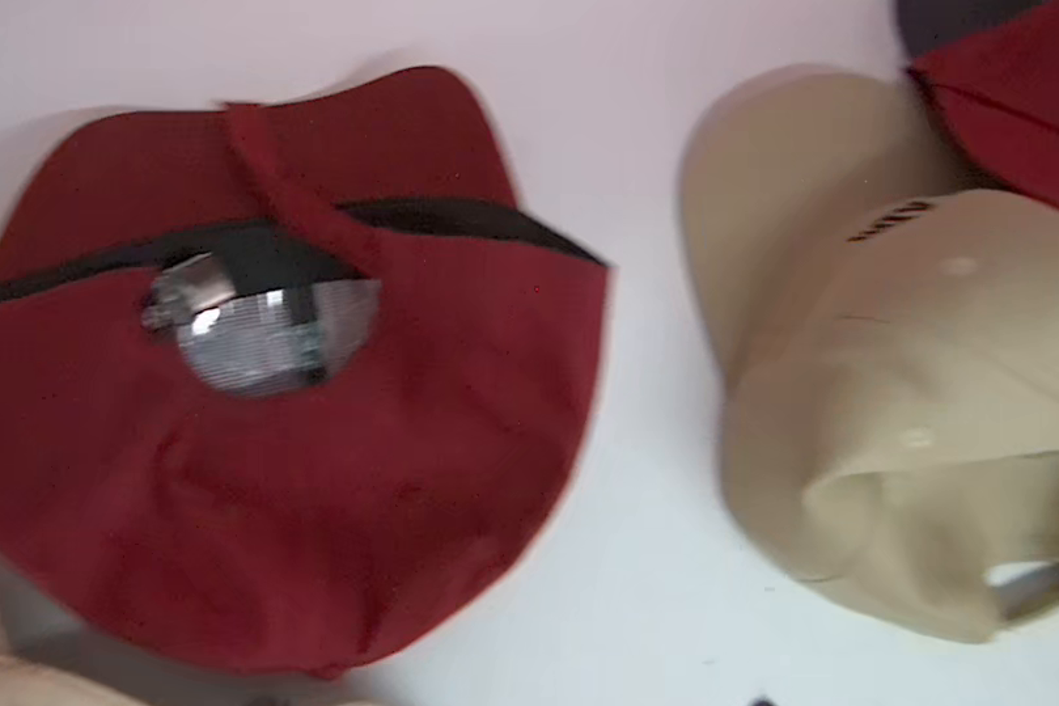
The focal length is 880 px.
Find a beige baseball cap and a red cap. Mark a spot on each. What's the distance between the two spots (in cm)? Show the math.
Beige baseball cap: pixel (973, 368), depth ≈ 29.3 cm
Red cap: pixel (283, 532), depth ≈ 28.8 cm
Gap across the image ≈ 23.4 cm
Depth gap = 29.3 − 28.8 = 0.5 cm
Straight-line distance = √(gap across the image² + depth gap²) = √(23.4² + 0.5²) = 23.4 cm
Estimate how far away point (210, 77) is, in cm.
40.0
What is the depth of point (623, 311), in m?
0.39
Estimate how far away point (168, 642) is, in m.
0.26
